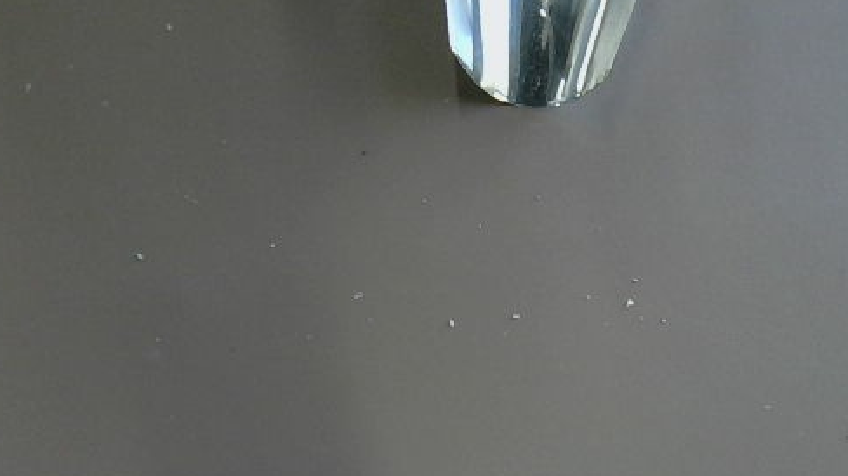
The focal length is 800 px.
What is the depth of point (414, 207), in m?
0.354
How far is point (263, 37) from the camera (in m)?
0.345
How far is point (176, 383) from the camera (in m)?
0.353
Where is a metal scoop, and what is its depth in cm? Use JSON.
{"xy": [544, 7], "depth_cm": 32.6}
